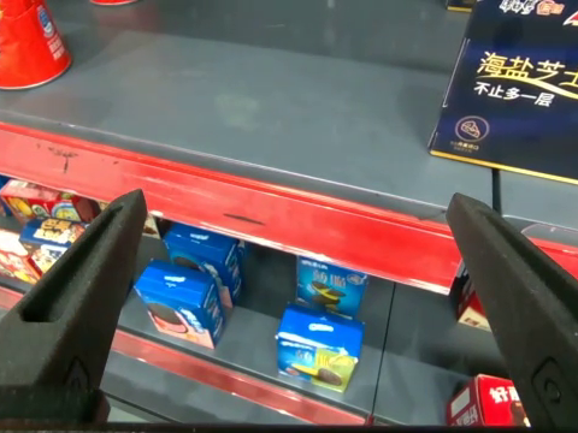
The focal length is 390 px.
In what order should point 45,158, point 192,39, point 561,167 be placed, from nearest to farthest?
point 561,167 → point 45,158 → point 192,39

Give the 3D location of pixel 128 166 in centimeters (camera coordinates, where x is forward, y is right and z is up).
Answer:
(25.5, -10.6, 3.3)

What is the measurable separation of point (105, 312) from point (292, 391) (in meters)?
0.538

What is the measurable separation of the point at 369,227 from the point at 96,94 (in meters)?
0.227

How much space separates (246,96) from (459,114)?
0.479ft

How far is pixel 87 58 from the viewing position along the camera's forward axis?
33.2cm

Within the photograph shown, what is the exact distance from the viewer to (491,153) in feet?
0.735

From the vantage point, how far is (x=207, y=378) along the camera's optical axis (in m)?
0.635

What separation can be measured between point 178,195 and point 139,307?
0.466 m

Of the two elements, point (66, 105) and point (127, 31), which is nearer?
point (66, 105)

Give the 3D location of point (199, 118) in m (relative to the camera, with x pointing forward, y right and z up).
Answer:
(0.271, -0.063, 0.068)

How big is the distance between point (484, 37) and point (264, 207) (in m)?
0.142

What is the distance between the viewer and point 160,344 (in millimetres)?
620

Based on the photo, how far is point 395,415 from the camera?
552 mm

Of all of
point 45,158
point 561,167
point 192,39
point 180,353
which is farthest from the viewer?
point 180,353

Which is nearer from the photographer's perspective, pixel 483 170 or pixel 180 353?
pixel 483 170

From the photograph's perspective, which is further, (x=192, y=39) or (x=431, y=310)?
(x=431, y=310)

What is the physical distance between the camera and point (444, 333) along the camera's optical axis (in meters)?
0.621

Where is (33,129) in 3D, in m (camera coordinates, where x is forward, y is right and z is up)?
(0.273, -0.184, 0.063)

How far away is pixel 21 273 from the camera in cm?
64.5

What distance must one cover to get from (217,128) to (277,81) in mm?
70

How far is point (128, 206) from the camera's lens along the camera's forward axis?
0.106 metres

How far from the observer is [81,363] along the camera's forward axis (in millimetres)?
75
